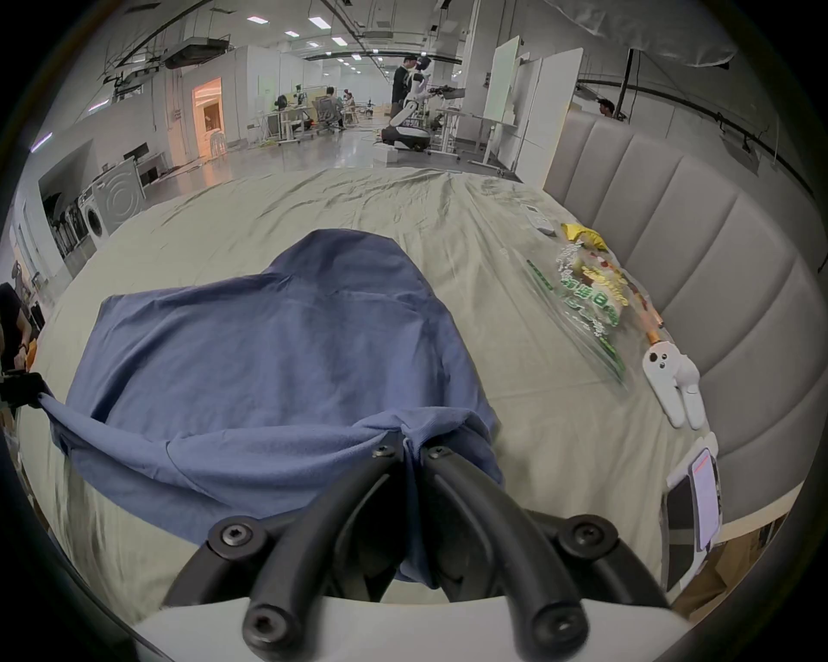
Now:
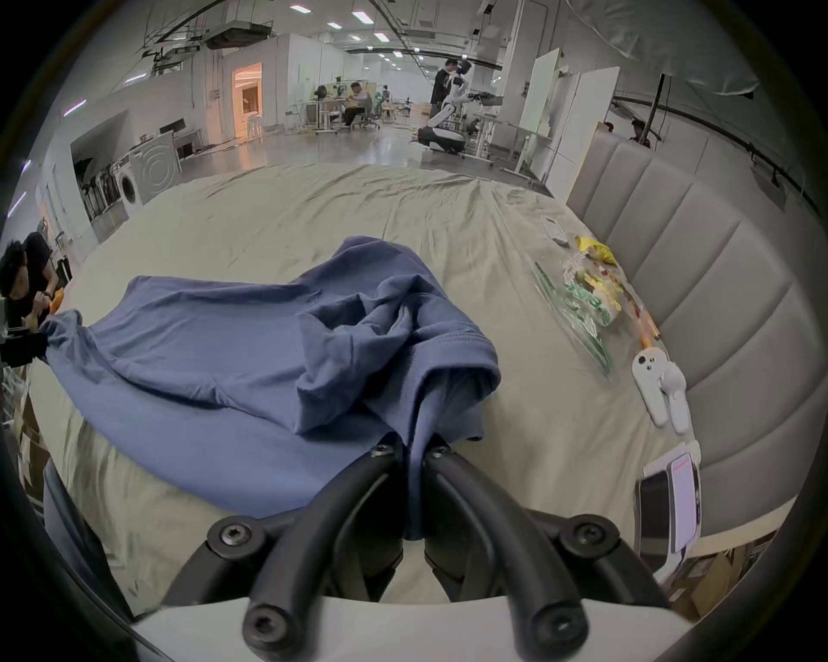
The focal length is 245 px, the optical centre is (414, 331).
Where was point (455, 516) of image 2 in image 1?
on the gripper
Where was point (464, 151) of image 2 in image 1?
[429, 147]
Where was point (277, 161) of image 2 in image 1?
[242, 176]
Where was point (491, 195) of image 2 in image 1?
[464, 187]
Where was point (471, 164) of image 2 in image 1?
[438, 159]
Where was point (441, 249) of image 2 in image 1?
[415, 254]
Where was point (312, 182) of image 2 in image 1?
[267, 194]
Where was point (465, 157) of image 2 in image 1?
[432, 153]
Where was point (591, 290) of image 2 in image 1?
[591, 284]
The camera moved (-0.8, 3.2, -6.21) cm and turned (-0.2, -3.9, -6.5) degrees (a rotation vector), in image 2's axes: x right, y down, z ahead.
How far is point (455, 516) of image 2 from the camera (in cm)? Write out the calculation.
In image 1: it moves with the camera, so can't triangulate
Depth by eye ≈ 6.0 cm
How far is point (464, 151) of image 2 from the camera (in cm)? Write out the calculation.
In image 1: (429, 147)
Lens distortion: too large to triangulate
Depth by eye ≈ 307.4 cm
